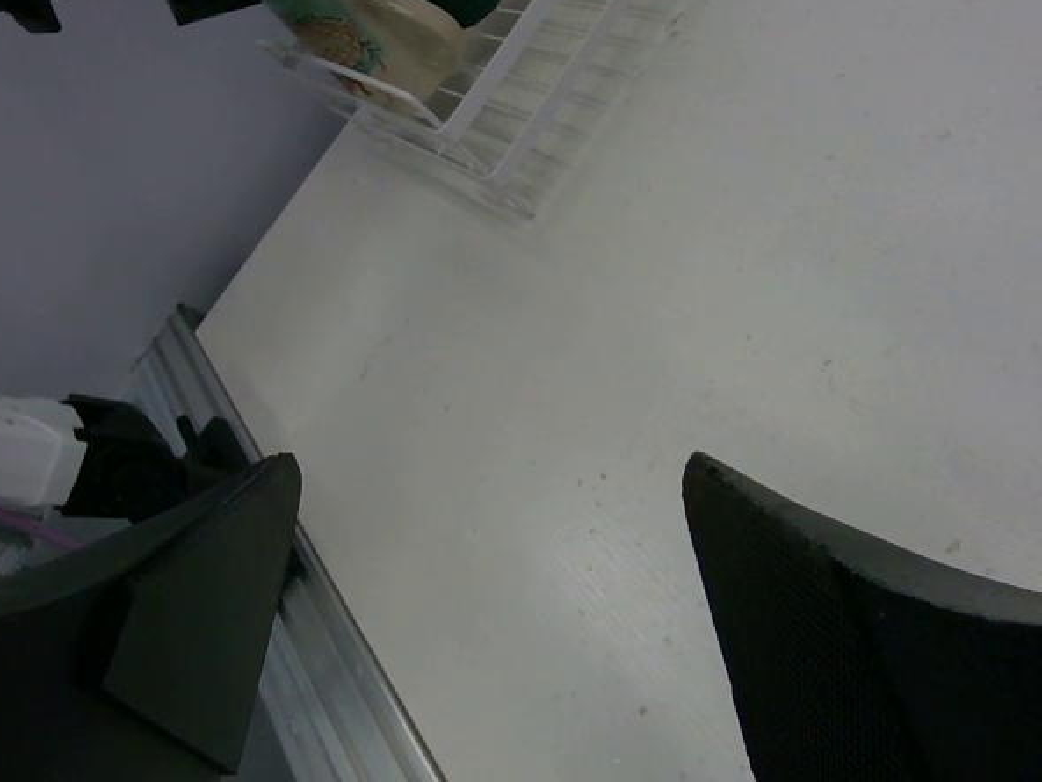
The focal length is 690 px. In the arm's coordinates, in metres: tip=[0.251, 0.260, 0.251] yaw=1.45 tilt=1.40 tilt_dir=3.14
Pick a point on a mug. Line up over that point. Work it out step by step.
Mug: at (357, 21)
Going straight down, the gripper lands at: (777, 601)
Offset right in the picture ≈ -0.181 m
Offset up in the picture ≈ 0.399 m
Picture right, in the arm's axes = (cos(yaw), sin(yaw)) = (cos(1.45), sin(1.45)) = (0.121, 0.993)
Picture up, in the arm's axes = (-sin(yaw), cos(yaw)) = (-0.993, 0.121)
Move = offset right × picture right + offset up × picture up = -0.181 × (0.121, 0.993) + 0.399 × (-0.993, 0.121) = (-0.418, -0.131) m
Target = tip + move = (0.251, 0.260) + (-0.418, -0.131) = (-0.167, 0.129) m
Length of the move = √((-0.418)² + (-0.131)²) = 0.438 m
Lined up already (within 0.02 m)? 0.438 ≥ 0.02, so no
